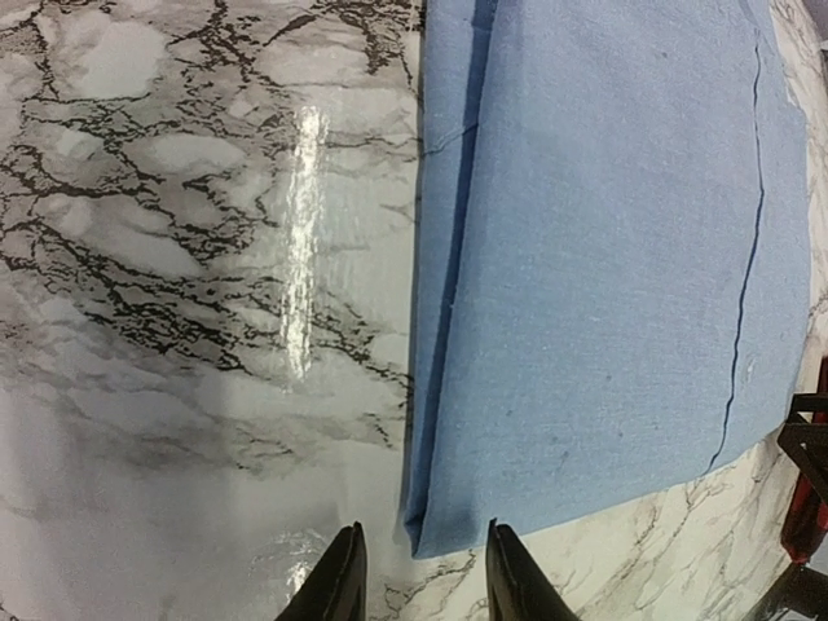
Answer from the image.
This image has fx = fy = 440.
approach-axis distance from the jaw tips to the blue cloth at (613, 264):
6 centimetres
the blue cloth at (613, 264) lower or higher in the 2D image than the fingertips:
higher
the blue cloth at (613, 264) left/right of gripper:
right
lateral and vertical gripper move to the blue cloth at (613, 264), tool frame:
right by 6 centimetres, up by 5 centimetres
